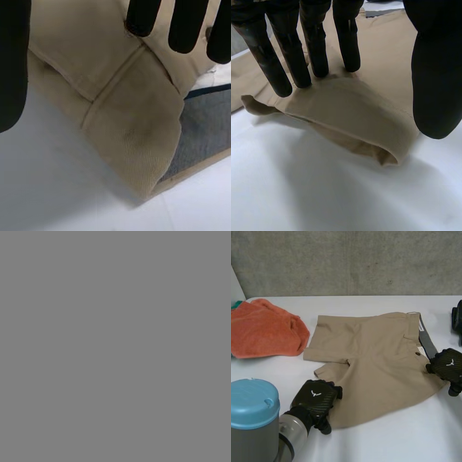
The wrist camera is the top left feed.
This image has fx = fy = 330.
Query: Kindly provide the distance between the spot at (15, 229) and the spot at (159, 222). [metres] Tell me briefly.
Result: Somewhere around 0.07 meters.
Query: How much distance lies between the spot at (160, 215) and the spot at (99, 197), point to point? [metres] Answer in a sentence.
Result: The distance is about 0.04 meters.
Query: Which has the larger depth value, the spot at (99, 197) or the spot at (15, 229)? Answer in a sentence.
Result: I think the spot at (99, 197).
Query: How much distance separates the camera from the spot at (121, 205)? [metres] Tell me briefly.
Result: 0.15 meters or so.
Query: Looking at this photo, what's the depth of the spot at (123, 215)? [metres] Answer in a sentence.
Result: It's roughly 0.15 meters from the lens.
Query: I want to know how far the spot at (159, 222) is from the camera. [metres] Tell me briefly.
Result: Looks like 0.16 meters.
